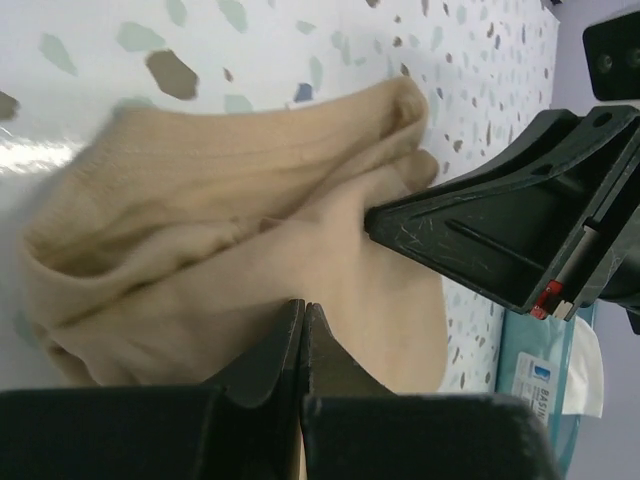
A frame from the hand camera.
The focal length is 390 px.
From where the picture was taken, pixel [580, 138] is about 17.2 cm away.
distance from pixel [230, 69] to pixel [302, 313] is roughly 10.9 cm
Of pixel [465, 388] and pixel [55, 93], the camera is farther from pixel [465, 388].
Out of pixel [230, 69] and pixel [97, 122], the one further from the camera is pixel [230, 69].
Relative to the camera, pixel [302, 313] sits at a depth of 12.8 cm.
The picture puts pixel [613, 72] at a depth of 19.9 cm.
